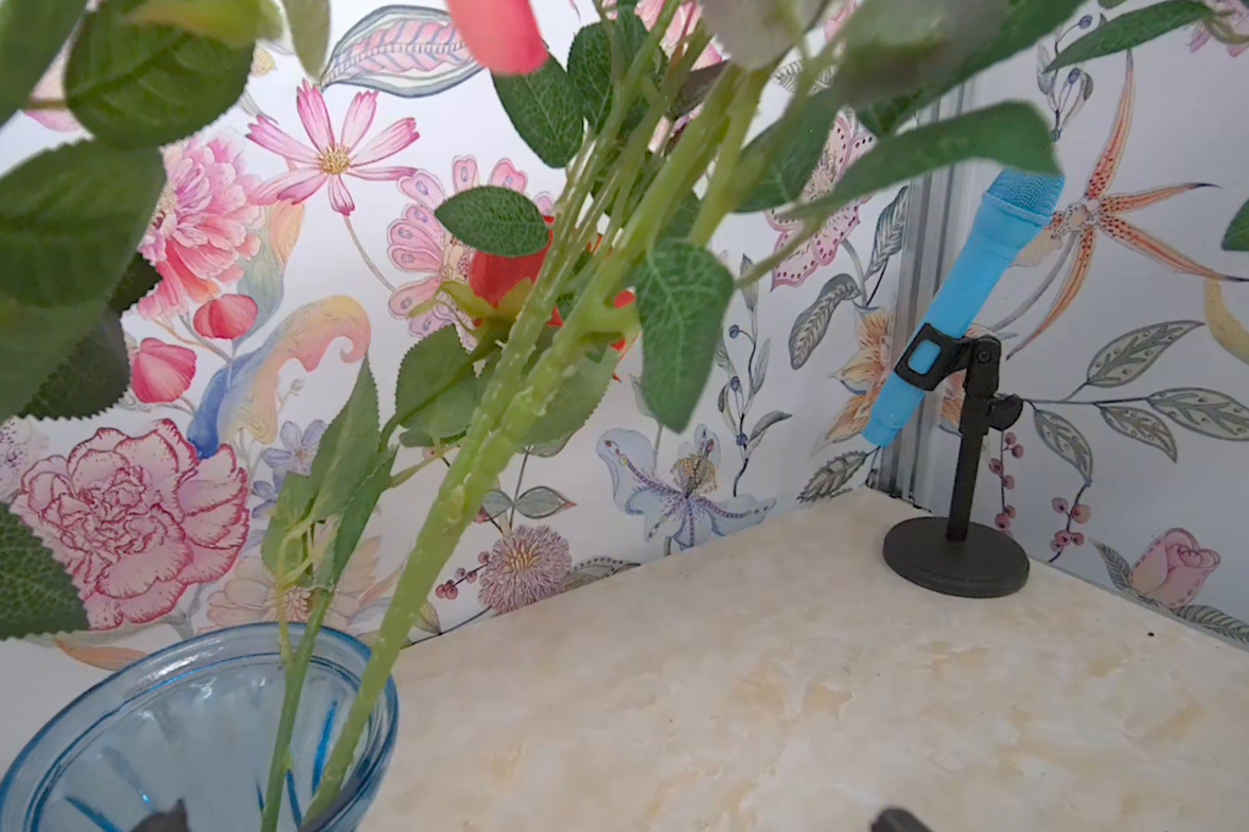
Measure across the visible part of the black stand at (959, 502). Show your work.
True size ≈ 19.8 cm
Opposite edges: (953, 596), (971, 338)
Size in the image = sqrt((971 - 953)^2 + (596 - 338)^2) = 259 px
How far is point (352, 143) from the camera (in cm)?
47.2
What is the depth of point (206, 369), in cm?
46.8
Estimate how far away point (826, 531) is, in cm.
69.6
